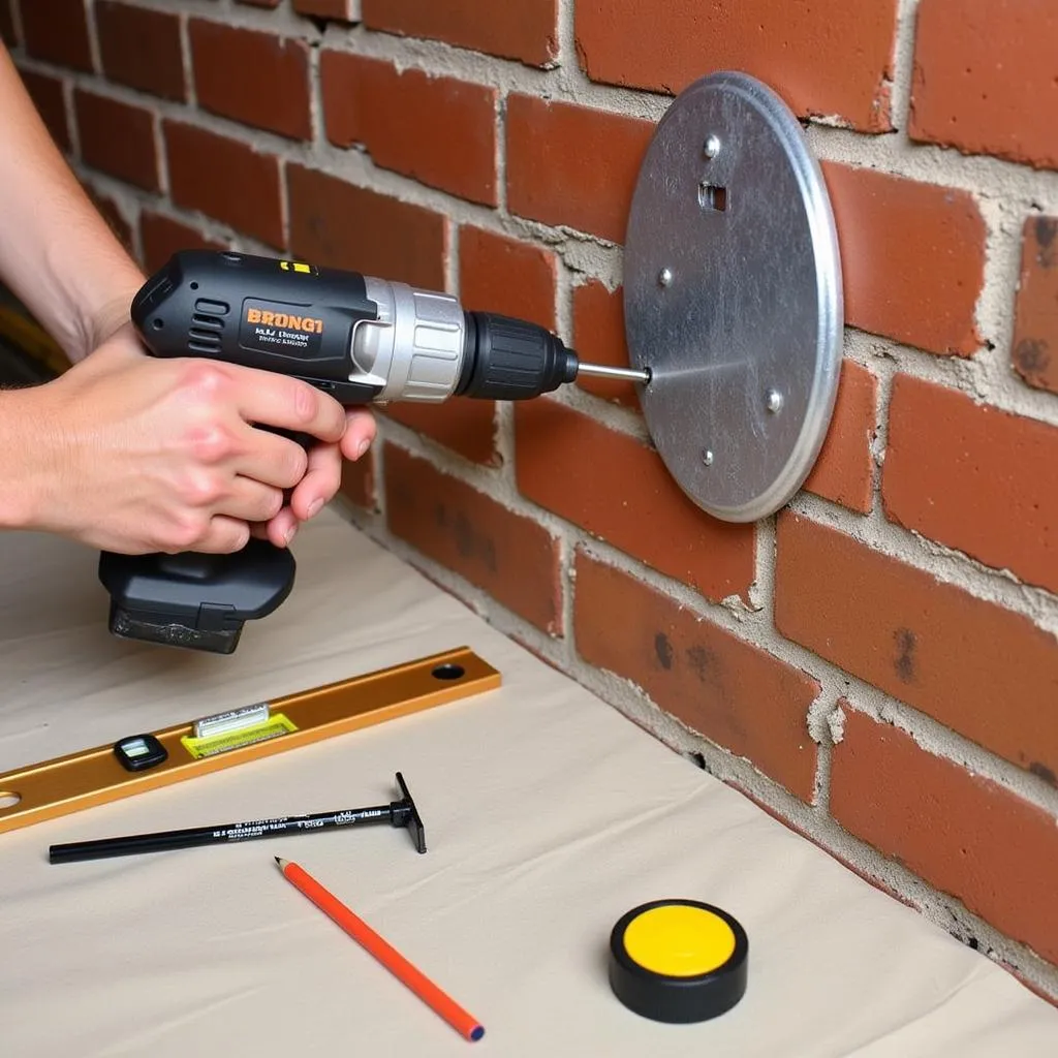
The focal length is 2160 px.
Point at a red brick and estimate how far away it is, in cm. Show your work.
Position in the image: (698, 672)
Edges: (576, 585), (814, 756)
Size in pixels = √((814 − 576)² + (756 − 585)²) = 293 px
Physical size ≈ 16.2 cm
Distance from the camera = focal length × physical size ÷ size in pixels = 2160 × 16.2 ÷ 293 = 119.4 cm
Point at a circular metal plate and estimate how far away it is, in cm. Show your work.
Position in the image: (736, 298)
Edges: (725, 72), (745, 520)
Size in pixels = √((745 − 725)² + (520 − 72)²) = 448 px
Physical size ≈ 22.5 cm
Distance from the camera = focal length × physical size ÷ size in pixels = 2160 × 22.5 ÷ 448 = 108.5 cm
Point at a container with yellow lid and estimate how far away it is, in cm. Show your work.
Position in the image: (678, 961)
Edges: (611, 957), (746, 966)
Size in pixels = √((746 − 611)² + (966 − 957)²) = 135 px
Physical size ≈ 6.1 cm
Distance from the camera = focal length × physical size ÷ size in pixels = 2160 × 6.1 ÷ 135 = 97.6 cm
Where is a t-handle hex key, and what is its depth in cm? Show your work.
Position in the image: (248, 832)
Edges: (48, 853), (415, 812)
Size in pixels = √((415 − 48)² + (853 − 812)²) = 369 px
Physical size ≈ 18.7 cm
Distance from the camera = focal length × physical size ÷ size in pixels = 2160 × 18.7 ÷ 369 = 109.5 cm
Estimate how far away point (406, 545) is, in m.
1.465
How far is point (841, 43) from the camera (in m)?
1.003
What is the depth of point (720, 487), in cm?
111.5
